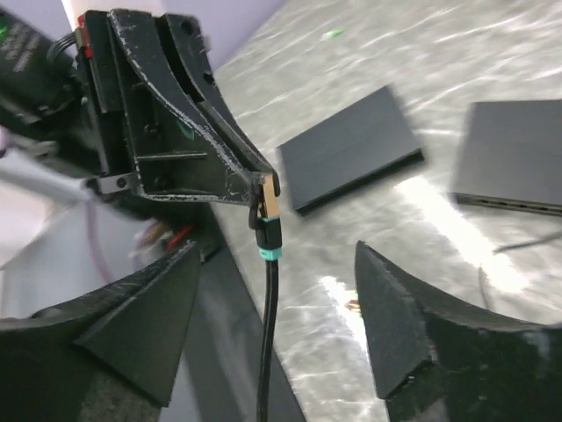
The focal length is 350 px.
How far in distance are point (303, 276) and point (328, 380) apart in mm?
109

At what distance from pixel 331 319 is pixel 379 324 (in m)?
0.263

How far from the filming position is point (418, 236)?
0.342 meters

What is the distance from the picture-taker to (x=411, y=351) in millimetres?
77

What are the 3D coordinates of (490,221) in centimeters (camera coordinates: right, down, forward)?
(18.5, 1.1, 31.3)

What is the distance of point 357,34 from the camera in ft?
1.618

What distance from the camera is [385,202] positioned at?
373mm

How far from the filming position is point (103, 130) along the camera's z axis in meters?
0.194

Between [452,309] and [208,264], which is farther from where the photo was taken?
[208,264]

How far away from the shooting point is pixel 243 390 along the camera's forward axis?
0.370 metres

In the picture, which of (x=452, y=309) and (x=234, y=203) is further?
(x=234, y=203)

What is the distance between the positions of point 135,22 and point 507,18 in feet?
1.309

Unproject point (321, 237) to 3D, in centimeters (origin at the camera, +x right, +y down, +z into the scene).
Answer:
(3.9, 3.3, 39.8)

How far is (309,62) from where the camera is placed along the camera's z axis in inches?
20.57

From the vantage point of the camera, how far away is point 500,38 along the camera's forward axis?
0.376m

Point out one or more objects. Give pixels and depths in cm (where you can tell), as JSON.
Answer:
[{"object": "plug", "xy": [269, 207], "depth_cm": 16.3}, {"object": "black cable", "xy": [268, 334]}]

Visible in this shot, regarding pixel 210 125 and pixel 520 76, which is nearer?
pixel 210 125

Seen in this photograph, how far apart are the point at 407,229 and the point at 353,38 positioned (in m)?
0.305
